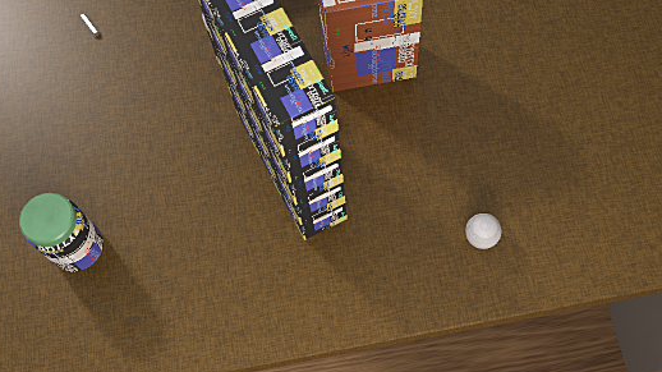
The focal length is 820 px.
A straight line from the box at (274, 86) to the jar at (60, 232) would be 31 cm long.
Between the box at (274, 86) and the jar at (60, 232), the greater distance from the camera belongs to the jar.
Measured in 3D, the distance from the surface at (298, 193) to the surface at (478, 168) is 25 cm.
Of the surface at (286, 81) and the surface at (395, 36), the one with the larger depth is the surface at (395, 36).
In this image, the depth of the ball at (483, 230) is roughly 89 cm.
The picture puts the surface at (298, 193) at a depth of 82 cm.
The distance from the camera to the surface at (364, 59) is 96 cm.
From the viewpoint of this photo, the surface at (403, 0) is 86 cm away.
